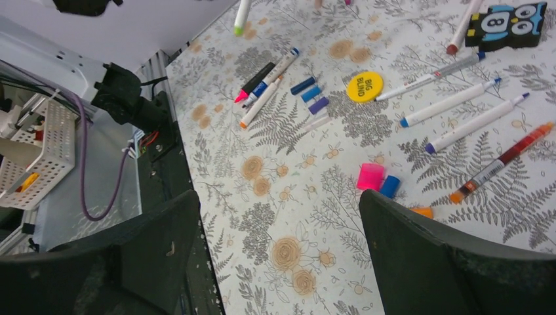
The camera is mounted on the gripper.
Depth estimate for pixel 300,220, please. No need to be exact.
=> It's about 36 centimeters away.
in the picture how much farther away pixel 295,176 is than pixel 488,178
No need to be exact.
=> It's 12 centimeters deeper.
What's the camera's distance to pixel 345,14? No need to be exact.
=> That's 49 centimeters.
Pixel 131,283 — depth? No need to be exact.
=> 8 centimeters, roughly.
